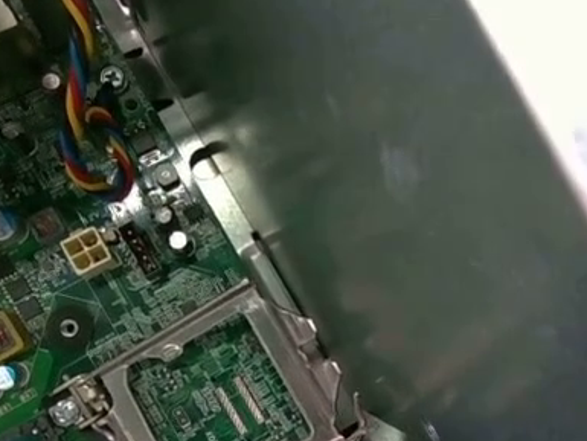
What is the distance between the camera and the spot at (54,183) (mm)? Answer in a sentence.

Along the camera's viewing axis, the spot at (54,183) is 175 mm out.

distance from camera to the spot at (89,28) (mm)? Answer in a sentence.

The spot at (89,28) lies at roughly 106 mm from the camera.

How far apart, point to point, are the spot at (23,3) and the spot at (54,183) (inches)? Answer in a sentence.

The distance from the spot at (23,3) to the spot at (54,183) is 1.8 in.

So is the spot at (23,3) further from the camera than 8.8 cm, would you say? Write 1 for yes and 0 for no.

1

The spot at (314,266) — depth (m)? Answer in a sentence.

From the viewpoint of this photo, the spot at (314,266) is 0.136 m away.

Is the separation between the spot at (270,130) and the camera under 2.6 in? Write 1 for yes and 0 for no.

0

